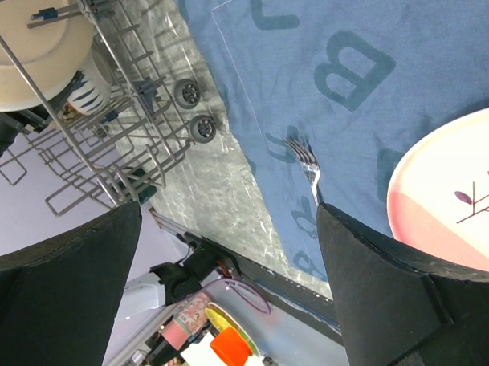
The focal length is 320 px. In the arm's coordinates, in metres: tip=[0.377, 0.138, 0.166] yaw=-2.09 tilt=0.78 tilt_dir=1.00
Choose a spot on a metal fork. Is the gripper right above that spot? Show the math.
Metal fork: pixel (307, 160)
Where the gripper would land: (378, 87)
Offset right in the picture: about -0.041 m
Offset up in the picture: about -0.103 m
Picture right, in the arm's axes = (cos(yaw), sin(yaw)) = (cos(-2.09), sin(-2.09)) = (-0.496, -0.868)
Picture up, in the arm's axes = (-sin(yaw), cos(yaw)) = (0.868, -0.496)
Move = offset right * picture right + offset up * picture up = -0.041 * (-0.496, -0.868) + (-0.103) * (0.868, -0.496) = (-0.069, 0.087) m
Target = tip + move = (0.377, 0.138) + (-0.069, 0.087) = (0.308, 0.225) m
Length of the move = sqrt((-0.069)^2 + 0.087^2) = 0.111 m
Lined up (within 0.02 m)? 0.111 >= 0.02, so no
